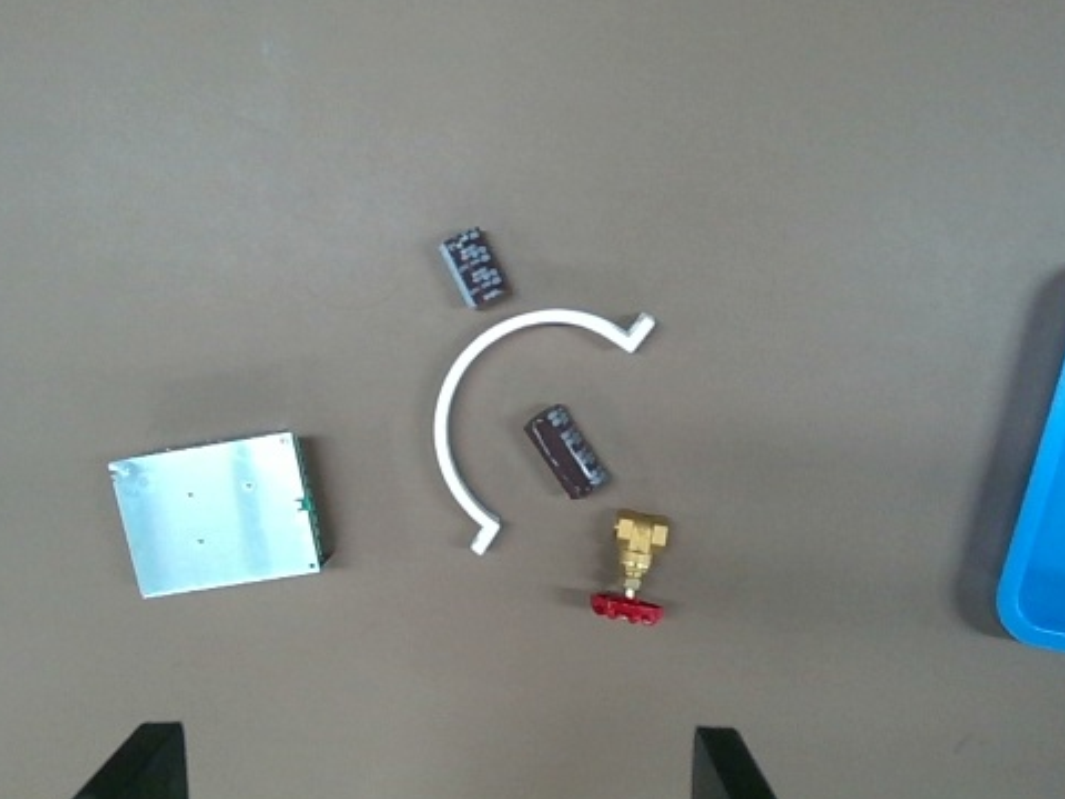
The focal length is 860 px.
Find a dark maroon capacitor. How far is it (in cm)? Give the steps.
Pixel: (553, 429)
Opposite edges: (542, 414), (592, 490)
Span in pixels = sqrt((592 - 542)^2 + (490 - 414)^2) = 91 px
Physical span: about 6.1 cm
Distance from the camera = focal length * physical span / span in pixels = 860 * 6.1 / 91 = 57.6 cm
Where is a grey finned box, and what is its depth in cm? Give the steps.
Pixel: (216, 516)
Opposite edges: (124, 531), (312, 500)
Span in pixels = sqrt((312 - 124)^2 + (531 - 500)^2) = 191 px
Physical span: about 13.4 cm
Distance from the camera = focal length * physical span / span in pixels = 860 * 13.4 / 191 = 60.3 cm
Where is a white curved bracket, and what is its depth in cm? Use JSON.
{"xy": [626, 338], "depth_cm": 56.9}
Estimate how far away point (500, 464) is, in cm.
61.1
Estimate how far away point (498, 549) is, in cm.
62.0
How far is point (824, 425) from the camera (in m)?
0.596
